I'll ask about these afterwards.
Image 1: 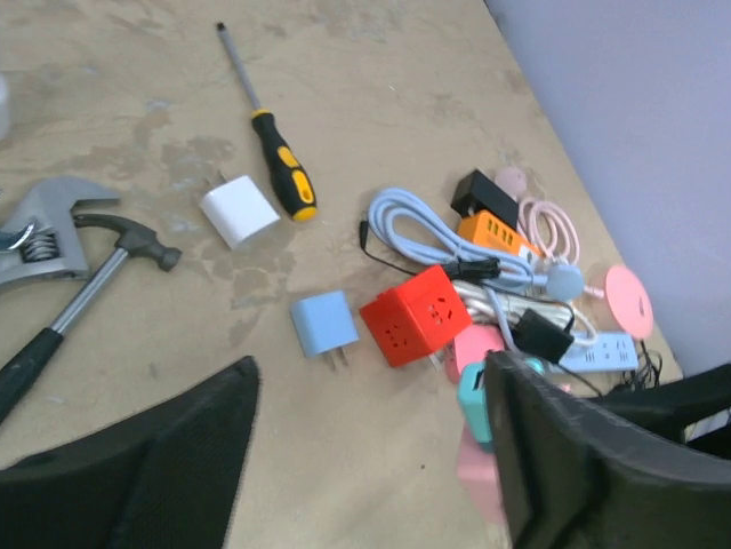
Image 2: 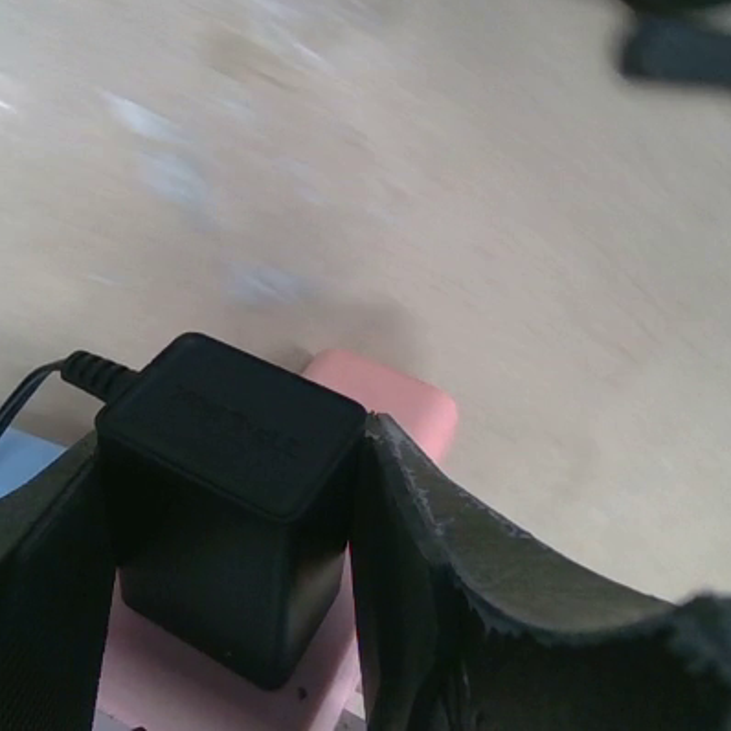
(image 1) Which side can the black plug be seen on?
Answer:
right
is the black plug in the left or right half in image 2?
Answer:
left
